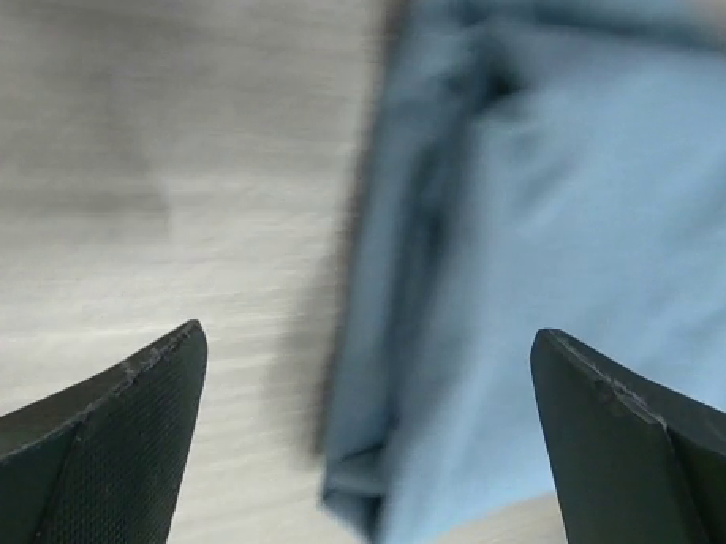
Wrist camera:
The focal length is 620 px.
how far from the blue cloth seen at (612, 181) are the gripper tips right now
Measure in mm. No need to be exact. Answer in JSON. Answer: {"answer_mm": 108}
